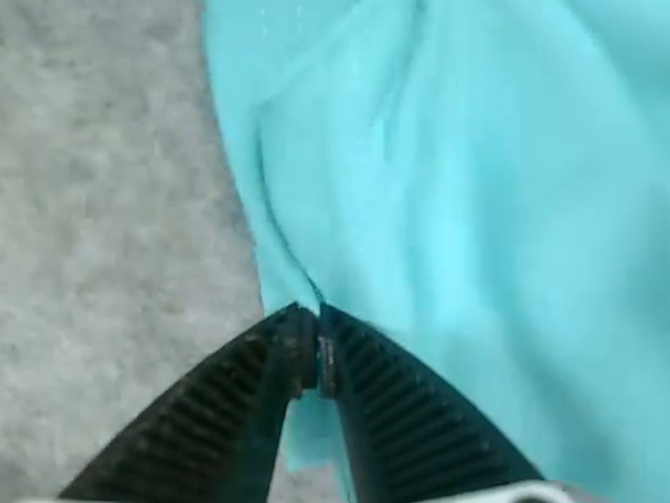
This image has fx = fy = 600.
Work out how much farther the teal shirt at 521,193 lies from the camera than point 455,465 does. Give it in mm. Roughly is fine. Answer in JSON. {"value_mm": 25}
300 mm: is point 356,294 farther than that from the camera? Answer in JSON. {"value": false}
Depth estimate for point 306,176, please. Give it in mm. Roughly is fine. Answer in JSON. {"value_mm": 115}
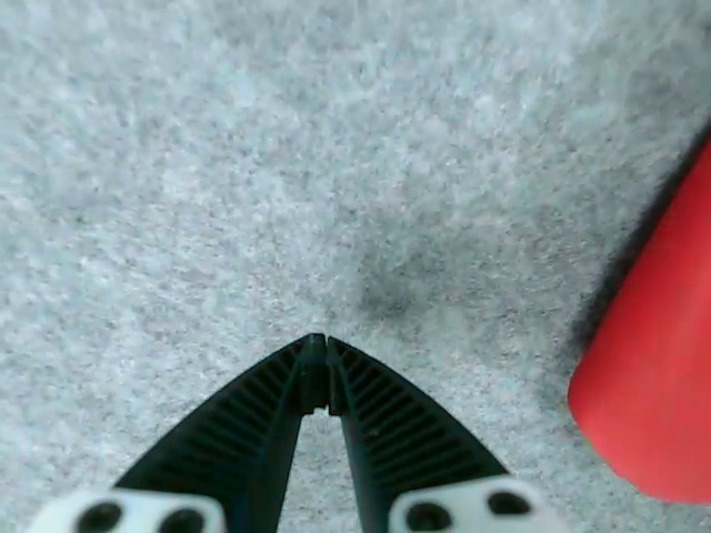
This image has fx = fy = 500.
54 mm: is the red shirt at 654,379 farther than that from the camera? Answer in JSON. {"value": true}
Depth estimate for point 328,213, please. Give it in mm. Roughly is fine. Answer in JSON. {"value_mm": 129}
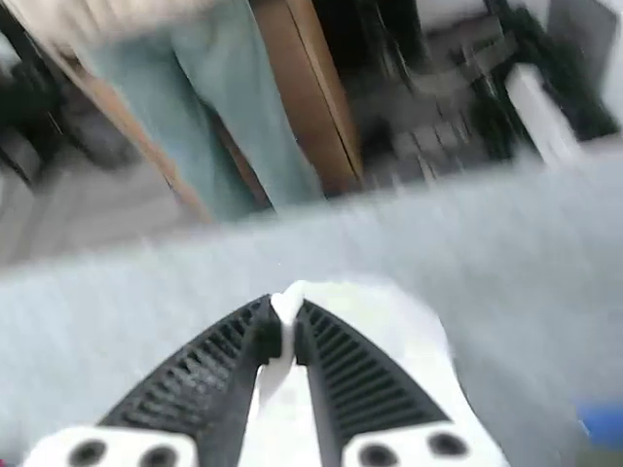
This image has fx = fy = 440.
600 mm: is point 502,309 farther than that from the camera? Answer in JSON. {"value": false}
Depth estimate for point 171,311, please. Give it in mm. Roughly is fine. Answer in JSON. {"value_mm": 377}
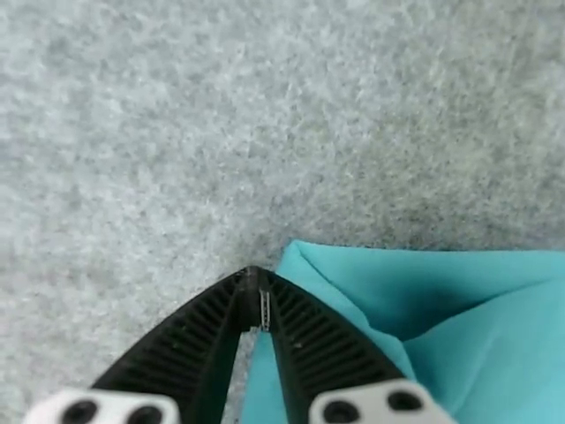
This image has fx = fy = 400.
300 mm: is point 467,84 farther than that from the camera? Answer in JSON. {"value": false}
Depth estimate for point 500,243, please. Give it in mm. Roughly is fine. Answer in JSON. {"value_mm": 122}
